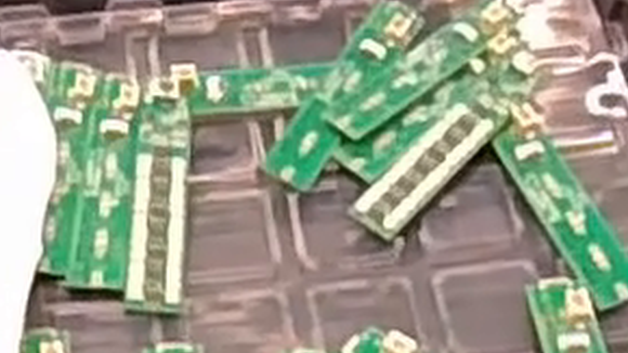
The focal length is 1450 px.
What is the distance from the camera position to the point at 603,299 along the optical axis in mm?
442

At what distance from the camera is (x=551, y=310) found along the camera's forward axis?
1.427 feet

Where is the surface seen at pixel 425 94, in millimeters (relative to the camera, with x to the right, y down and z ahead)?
(37, -28, 488)

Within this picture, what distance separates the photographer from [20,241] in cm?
43.3

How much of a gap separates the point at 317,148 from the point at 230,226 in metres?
0.040

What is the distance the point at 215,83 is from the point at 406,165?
7.2 cm

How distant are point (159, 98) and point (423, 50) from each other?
0.092 meters

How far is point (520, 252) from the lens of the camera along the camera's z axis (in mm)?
457

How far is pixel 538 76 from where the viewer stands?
488 millimetres

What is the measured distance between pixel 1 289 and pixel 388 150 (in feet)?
0.446

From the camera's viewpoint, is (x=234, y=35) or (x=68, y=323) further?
(x=234, y=35)

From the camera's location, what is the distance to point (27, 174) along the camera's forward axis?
1.472ft

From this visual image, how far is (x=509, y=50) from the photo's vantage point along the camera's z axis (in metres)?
0.496

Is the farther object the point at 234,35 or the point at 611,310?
the point at 234,35

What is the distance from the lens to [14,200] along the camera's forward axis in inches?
17.37

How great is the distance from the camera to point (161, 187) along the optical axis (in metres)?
0.462

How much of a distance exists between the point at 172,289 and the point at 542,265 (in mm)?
114

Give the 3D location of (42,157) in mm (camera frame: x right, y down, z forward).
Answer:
(-86, -6, 456)

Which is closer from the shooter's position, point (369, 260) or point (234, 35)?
point (369, 260)

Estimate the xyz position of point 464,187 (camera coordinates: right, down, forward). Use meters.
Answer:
(0.048, 0.003, 0.471)

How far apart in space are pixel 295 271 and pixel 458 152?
0.219 ft
